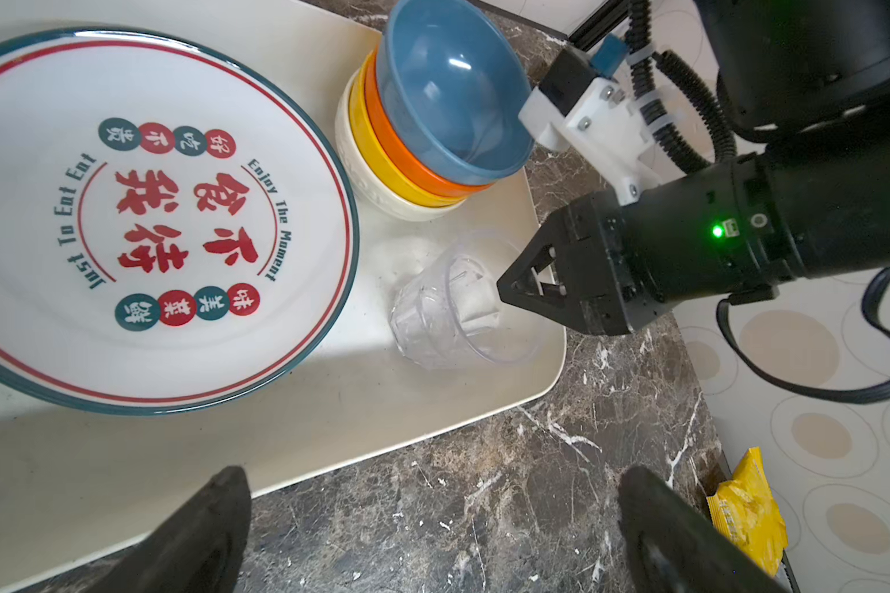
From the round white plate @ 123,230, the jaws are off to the right as seen in the photo.
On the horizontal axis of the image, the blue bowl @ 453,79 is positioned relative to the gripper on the right.
